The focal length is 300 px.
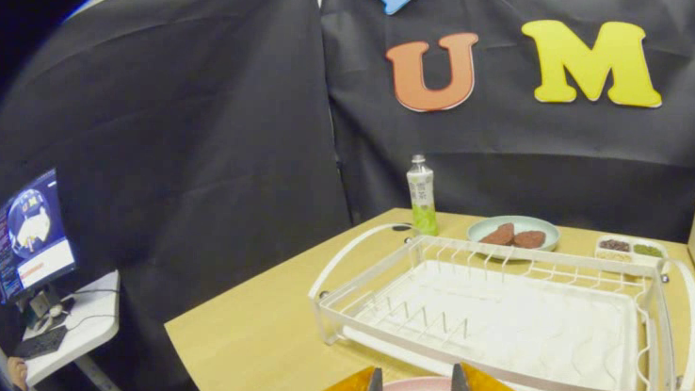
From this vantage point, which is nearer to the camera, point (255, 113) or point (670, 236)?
point (670, 236)

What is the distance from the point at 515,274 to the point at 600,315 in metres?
0.177

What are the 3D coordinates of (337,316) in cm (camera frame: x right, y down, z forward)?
(-1.6, 15.7, 32.6)

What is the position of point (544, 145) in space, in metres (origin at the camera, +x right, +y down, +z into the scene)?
(0.509, -0.180, 0.682)

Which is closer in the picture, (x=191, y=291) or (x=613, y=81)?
(x=613, y=81)

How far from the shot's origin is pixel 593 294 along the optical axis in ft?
0.992

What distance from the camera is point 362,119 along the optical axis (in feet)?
3.430

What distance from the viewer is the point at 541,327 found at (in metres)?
0.285

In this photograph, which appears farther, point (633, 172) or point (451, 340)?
point (633, 172)

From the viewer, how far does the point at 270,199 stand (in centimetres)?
95.6

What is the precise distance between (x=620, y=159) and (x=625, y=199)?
4.83 inches

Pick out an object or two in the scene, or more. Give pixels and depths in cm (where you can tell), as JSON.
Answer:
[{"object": "monitor", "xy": [30, 234]}, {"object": "green bottle", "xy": [421, 194], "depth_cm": 66.3}, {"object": "white wire dish rack", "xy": [505, 318]}, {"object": "wooden table", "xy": [251, 347], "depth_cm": 39.1}, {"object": "divided snack tray", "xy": [631, 250], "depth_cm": 41.7}]

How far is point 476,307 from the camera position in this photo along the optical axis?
1.208 feet

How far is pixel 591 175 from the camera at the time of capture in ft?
1.965

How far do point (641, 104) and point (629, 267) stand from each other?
56.3cm

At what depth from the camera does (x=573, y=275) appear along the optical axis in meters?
0.375

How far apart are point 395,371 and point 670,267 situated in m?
0.594

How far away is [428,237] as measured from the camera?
506 millimetres
